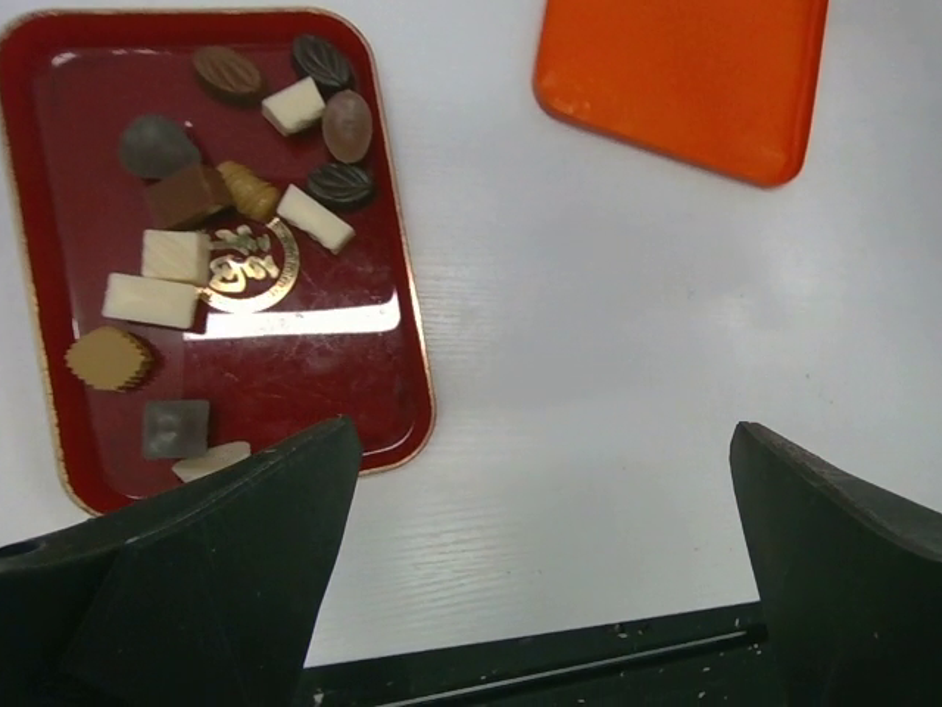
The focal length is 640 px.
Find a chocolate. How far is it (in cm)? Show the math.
Location: (156, 150)
Opposite edges: (121, 162), (184, 131)
Size in pixels = √((184 − 121)² + (162 − 131)²) = 70 px
True size ≈ 3.1 cm
Depth = focal length × true size / size in pixels = 640 × 3.1 / 70 = 28.3 cm
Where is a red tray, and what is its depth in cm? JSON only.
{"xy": [295, 364], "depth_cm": 32.8}
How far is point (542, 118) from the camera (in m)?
0.376
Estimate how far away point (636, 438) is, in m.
0.382
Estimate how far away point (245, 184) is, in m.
0.313
